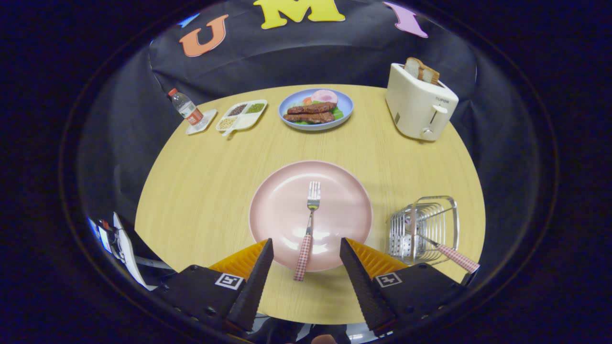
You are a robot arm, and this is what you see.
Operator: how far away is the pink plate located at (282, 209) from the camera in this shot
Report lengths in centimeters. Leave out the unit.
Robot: 26.0
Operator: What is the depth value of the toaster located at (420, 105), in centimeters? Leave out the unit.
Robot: 21.9
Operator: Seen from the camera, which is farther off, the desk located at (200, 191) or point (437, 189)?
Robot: desk located at (200, 191)
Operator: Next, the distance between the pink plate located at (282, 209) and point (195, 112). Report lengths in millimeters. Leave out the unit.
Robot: 498
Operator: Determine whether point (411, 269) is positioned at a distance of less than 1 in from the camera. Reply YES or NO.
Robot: NO
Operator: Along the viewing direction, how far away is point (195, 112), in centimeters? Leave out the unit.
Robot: 38.3
